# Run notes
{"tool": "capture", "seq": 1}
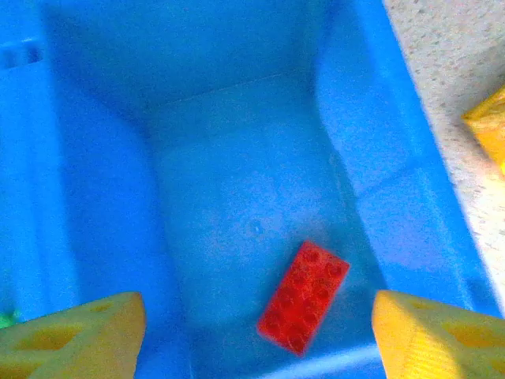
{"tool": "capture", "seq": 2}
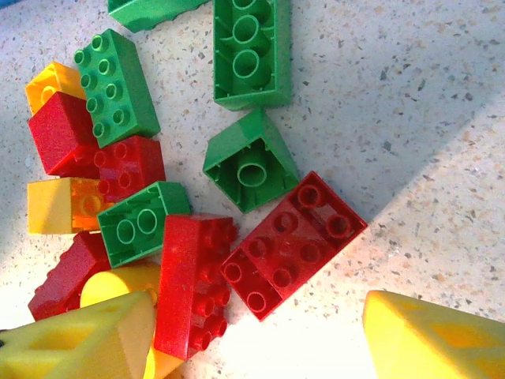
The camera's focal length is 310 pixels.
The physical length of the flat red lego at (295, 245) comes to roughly 6.2cm.
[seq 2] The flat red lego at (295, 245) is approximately 3.1cm in width.
